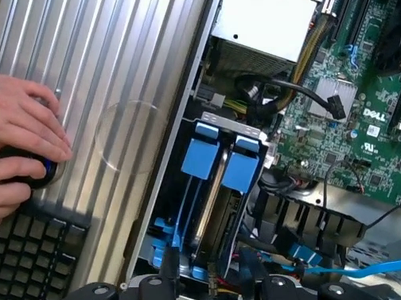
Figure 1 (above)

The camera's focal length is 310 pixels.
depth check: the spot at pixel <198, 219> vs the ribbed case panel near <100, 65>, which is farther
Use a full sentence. Ranking the spot at pixel <198, 219> and the ribbed case panel near <100, 65> by depth, the farther comes out as the ribbed case panel near <100, 65>.
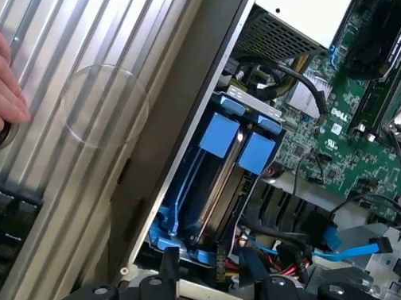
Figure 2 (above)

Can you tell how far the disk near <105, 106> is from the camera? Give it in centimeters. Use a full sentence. The disk near <105, 106> has a depth from the camera of 34.4 centimeters.
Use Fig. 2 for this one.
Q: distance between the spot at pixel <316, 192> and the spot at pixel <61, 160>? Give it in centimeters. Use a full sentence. Between the spot at pixel <316, 192> and the spot at pixel <61, 160>, the distance is 32.4 centimeters.
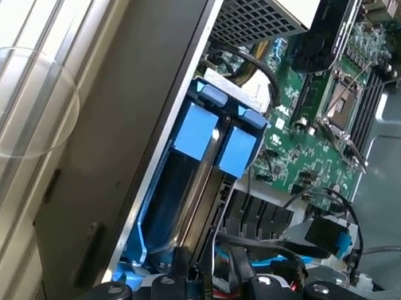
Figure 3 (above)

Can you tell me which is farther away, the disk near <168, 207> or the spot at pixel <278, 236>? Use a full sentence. Checking the disk near <168, 207> against the spot at pixel <278, 236>, the farther from the camera turns out to be the spot at pixel <278, 236>.
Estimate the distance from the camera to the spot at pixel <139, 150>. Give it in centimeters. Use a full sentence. The depth at the spot at pixel <139, 150> is 14.8 centimeters.
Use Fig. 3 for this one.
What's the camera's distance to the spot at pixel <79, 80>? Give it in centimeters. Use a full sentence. The depth at the spot at pixel <79, 80> is 28.2 centimeters.
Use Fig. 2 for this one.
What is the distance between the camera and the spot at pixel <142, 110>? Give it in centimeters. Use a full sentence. From where the picture was taken, the spot at pixel <142, 110> is about 35.5 centimeters away.
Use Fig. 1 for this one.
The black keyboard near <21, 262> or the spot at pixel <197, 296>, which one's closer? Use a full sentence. Of the spot at pixel <197, 296> and the black keyboard near <21, 262>, the lower depth value goes to the spot at pixel <197, 296>.
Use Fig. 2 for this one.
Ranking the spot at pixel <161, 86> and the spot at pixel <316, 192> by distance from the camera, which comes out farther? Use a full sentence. Of the spot at pixel <161, 86> and the spot at pixel <316, 192>, the camera is farther from the spot at pixel <316, 192>.
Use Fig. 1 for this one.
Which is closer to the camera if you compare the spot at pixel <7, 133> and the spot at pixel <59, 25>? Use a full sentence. The nearer to the camera, of the spot at pixel <7, 133> and the spot at pixel <59, 25>, is the spot at pixel <7, 133>.
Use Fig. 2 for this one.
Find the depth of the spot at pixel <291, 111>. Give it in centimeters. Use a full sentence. Looking through the camera, the spot at pixel <291, 111> is about 38.1 centimeters away.
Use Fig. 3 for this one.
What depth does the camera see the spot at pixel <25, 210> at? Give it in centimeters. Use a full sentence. The range from the camera to the spot at pixel <25, 210> is 27.2 centimeters.
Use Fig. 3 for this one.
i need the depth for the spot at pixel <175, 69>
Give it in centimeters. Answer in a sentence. The distance between the camera and the spot at pixel <175, 69> comes out to 14.9 centimeters.
